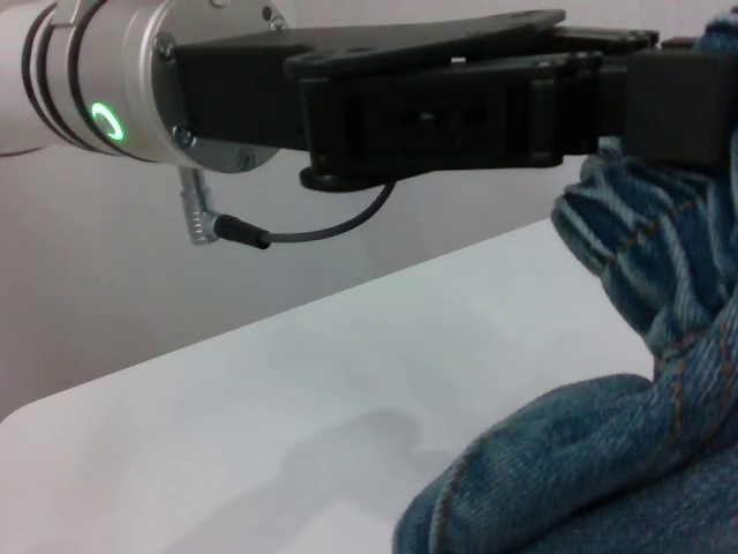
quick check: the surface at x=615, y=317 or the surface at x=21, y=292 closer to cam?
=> surface at x=615, y=317
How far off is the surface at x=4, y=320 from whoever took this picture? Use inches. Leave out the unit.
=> 50.0
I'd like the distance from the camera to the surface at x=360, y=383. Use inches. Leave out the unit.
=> 20.3
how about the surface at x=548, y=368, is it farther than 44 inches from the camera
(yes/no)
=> No
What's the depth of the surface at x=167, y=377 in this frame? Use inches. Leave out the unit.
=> 23.5
